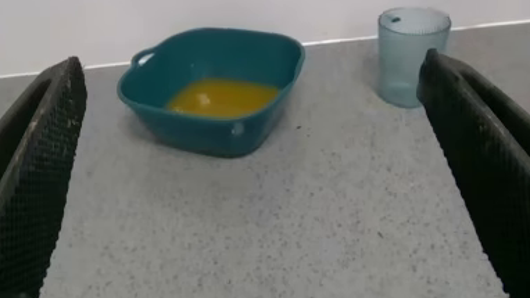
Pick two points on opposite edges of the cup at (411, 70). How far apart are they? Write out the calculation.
Actual size ≈ 12.9 cm
Edges: (409, 107), (415, 9)
Apparent size = √((415 - 409)² + (107 - 9)²) = 98 px
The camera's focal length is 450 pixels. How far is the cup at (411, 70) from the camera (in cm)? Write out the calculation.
Depth = focal length × actual size / apparent size = 450 × 12.9 / 98 = 59.2 cm
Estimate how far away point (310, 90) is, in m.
0.639
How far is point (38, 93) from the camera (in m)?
0.101
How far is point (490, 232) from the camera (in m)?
0.090
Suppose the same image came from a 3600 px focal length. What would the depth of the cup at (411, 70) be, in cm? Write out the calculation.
Depth = focal length × actual size / apparent size = 3600 × 12.9 / 98 = 473.9 cm
